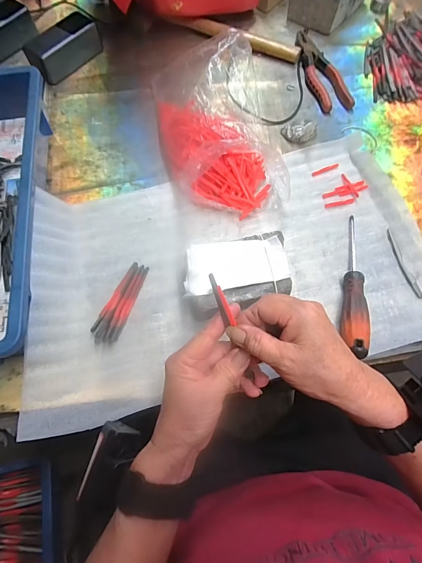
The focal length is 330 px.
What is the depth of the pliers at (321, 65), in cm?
58.9
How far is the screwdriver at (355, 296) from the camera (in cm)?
41.1
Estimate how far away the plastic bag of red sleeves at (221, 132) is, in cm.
48.2
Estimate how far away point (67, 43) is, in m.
0.554
